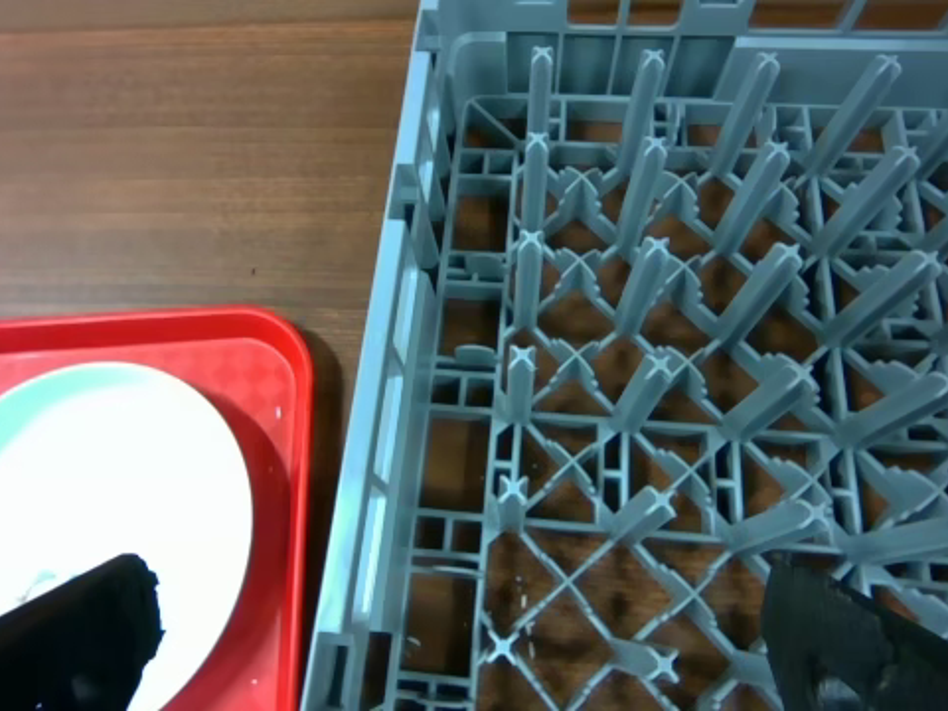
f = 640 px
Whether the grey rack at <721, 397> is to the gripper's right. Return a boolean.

True

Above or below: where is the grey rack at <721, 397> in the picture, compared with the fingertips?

Above

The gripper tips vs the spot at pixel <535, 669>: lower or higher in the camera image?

Higher

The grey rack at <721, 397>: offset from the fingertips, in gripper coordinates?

Right 13.2 cm; down 8.4 cm; forward 21.4 cm

